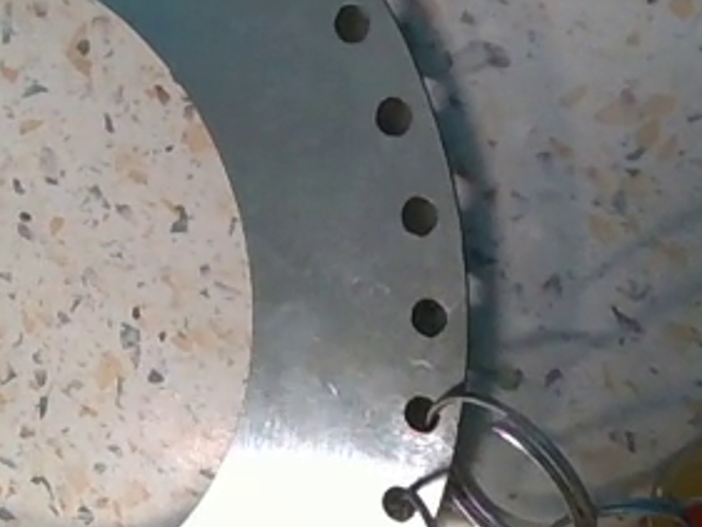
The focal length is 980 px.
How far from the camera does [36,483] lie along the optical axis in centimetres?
14.3

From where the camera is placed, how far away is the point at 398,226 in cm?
11.4

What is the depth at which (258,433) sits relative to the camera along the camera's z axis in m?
0.12

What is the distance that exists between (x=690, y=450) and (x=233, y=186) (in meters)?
0.06

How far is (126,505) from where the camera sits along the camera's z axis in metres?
0.14

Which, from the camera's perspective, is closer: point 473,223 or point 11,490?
point 473,223

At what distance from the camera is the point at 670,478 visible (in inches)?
4.13

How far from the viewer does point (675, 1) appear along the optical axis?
0.323ft

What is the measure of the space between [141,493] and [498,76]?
74 millimetres

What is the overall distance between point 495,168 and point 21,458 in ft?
0.26

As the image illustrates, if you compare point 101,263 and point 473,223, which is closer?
point 473,223

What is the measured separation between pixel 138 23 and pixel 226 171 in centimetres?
2.1

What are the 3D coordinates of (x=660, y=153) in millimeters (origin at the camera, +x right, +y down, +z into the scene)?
(33, -12, 102)

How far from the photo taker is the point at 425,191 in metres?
0.11

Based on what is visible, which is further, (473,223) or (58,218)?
(58,218)

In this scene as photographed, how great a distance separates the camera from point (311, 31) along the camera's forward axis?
0.11 m

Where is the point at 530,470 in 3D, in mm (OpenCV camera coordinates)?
(21, 24, 113)

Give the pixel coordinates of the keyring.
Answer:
(588, 510)
